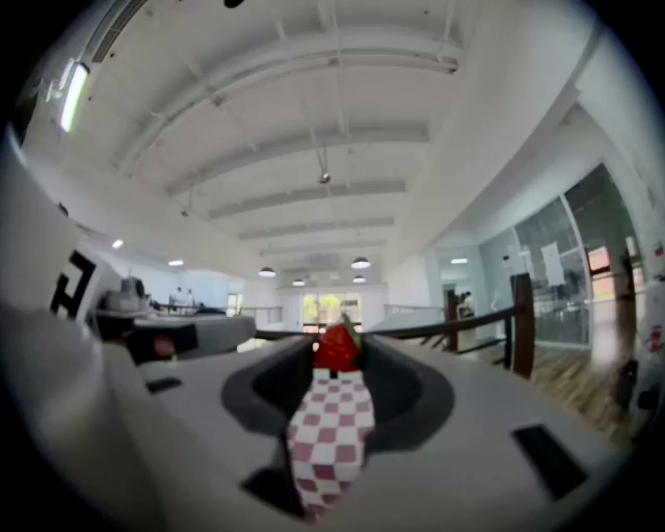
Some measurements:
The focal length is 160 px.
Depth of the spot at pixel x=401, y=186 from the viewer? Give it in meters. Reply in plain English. From the lens, the spot at pixel x=401, y=186 is about 3.29m away.
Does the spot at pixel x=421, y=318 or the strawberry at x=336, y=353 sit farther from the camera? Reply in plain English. Of the spot at pixel x=421, y=318 and the strawberry at x=336, y=353, the one with the larger depth is the spot at pixel x=421, y=318.
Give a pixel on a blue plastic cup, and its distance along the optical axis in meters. I can't find the blue plastic cup in this picture.
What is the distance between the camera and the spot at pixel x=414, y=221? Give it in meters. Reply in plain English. In this image, the depth of the spot at pixel x=414, y=221 is roughly 3.20m.
